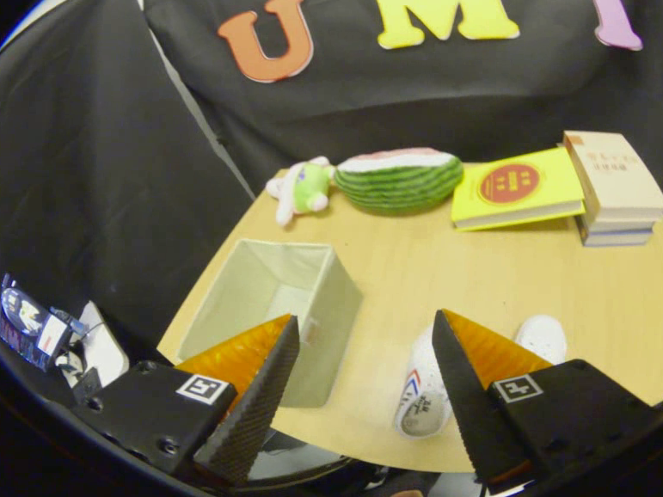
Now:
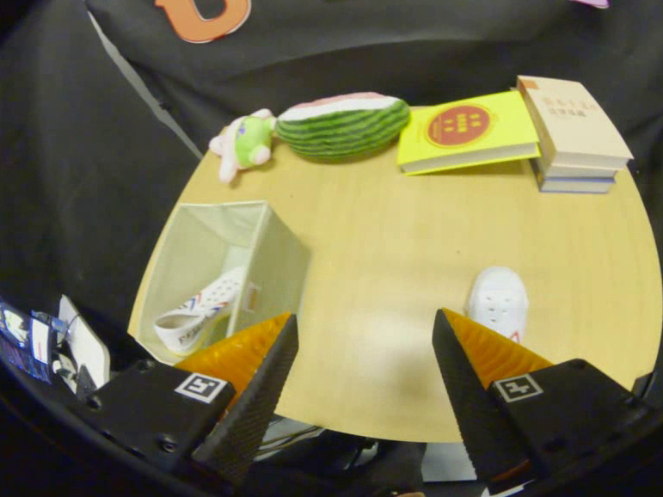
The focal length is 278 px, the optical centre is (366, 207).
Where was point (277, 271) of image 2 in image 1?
[332, 312]
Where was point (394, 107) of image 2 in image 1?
[449, 164]
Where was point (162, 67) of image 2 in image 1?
[222, 102]
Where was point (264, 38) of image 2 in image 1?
[325, 84]
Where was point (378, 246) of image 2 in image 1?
[429, 295]
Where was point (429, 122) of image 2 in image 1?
[482, 180]
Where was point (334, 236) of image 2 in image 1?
[387, 284]
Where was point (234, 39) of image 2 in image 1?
[296, 83]
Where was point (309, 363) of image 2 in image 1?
[348, 397]
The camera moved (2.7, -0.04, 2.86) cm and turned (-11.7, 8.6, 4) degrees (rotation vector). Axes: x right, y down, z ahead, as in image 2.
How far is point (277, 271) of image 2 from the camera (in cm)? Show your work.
In image 1: (332, 312)
Lens distortion: too large to triangulate
Estimated depth ≈ 36.7 cm
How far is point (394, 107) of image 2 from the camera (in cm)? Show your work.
In image 1: (449, 164)
Lens distortion: too large to triangulate
Estimated depth ≈ 52.3 cm
